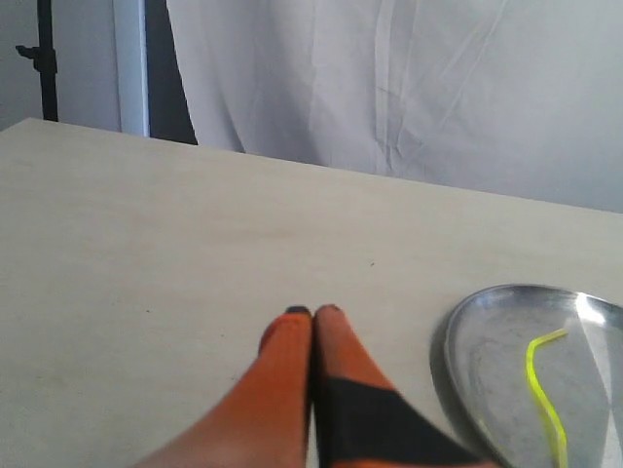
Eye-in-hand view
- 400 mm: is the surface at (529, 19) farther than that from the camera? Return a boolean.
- true
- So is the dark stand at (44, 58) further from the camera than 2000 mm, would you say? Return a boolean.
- false
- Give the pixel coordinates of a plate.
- (467, 335)
